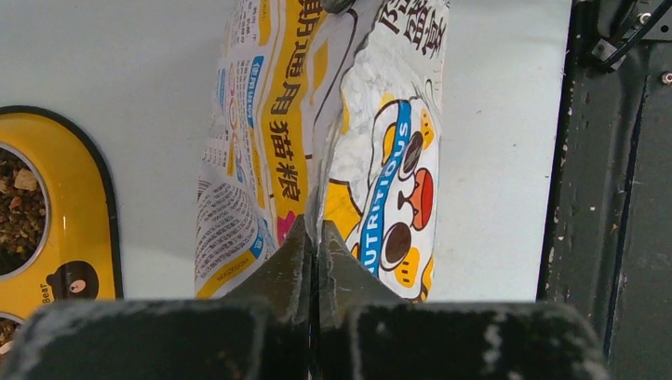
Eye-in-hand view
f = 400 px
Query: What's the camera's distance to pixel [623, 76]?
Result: 0.360 meters
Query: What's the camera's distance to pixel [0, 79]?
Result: 0.415 meters
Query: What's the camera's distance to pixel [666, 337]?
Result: 0.376 meters
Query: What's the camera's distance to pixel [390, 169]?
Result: 0.194 meters
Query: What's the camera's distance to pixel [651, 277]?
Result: 0.372 meters
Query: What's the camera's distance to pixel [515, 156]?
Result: 0.377 meters
